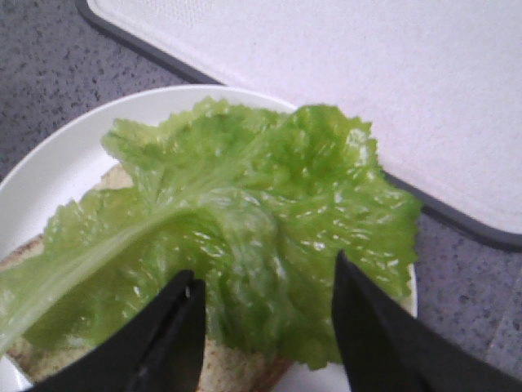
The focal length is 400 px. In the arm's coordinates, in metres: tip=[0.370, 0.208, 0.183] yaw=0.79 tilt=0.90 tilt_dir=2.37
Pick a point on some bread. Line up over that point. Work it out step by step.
Bread: pixel (231, 371)
Spot straight below the gripper: (270, 313)
Offset right in the picture ≈ -0.015 m
Offset up in the picture ≈ -0.015 m
Picture right, in the arm's axes = (cos(yaw), sin(yaw)) = (cos(0.79), sin(0.79)) = (0.704, 0.710)
Picture up, in the arm's axes = (-sin(yaw), cos(yaw)) = (-0.710, 0.704)
Move = offset right · picture right + offset up · picture up = -0.015 · (0.704, 0.710) + (-0.015) · (-0.710, 0.704) = (0.000, -0.021) m
Goal = tip + move = (0.370, 0.208) + (0.000, -0.021) = (0.370, 0.187) m
Distance to move = √(0.000² + (-0.021)²) = 0.021 m
Lined up already (within 0.02 m)? 0.021 ≥ 0.02, so no
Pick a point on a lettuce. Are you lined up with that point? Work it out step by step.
Lettuce: pixel (245, 196)
Spot straight below the gripper: (270, 313)
Offset right in the picture ≈ -0.008 m
Offset up in the picture ≈ 0.040 m
Picture right, in the arm's axes = (cos(yaw), sin(yaw)) = (cos(0.79), sin(0.79)) = (0.704, 0.710)
Picture up, in the arm's axes = (-sin(yaw), cos(yaw)) = (-0.710, 0.704)
Move = offset right · picture right + offset up · picture up = -0.008 · (0.704, 0.710) + 0.040 · (-0.710, 0.704) = (-0.034, 0.022) m
Goal = tip + move = (0.370, 0.208) + (-0.034, 0.022) = (0.336, 0.230) m
Distance to move = √((-0.034)² + 0.022²) = 0.040 m
Lined up (within 0.02 m)? 0.040 ≥ 0.02, so no
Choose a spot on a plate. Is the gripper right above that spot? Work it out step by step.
Plate: pixel (69, 162)
Spot straight below the gripper: (270, 313)
Offset right in the picture ≈ -0.095 m
Offset up in the picture ≈ 0.079 m
Picture right, in the arm's axes = (cos(yaw), sin(yaw)) = (cos(0.79), sin(0.79)) = (0.704, 0.710)
Picture up, in the arm's axes = (-sin(yaw), cos(yaw)) = (-0.710, 0.704)
Move = offset right · picture right + offset up · picture up = -0.095 · (0.704, 0.710) + 0.079 · (-0.710, 0.704) = (-0.123, -0.012) m
Goal = tip + move = (0.370, 0.208) + (-0.123, -0.012) = (0.247, 0.196) m
Distance to move = √((-0.123)² + (-0.012)²) = 0.124 m
Lined up (within 0.02 m)? 0.124 ≥ 0.02, so no
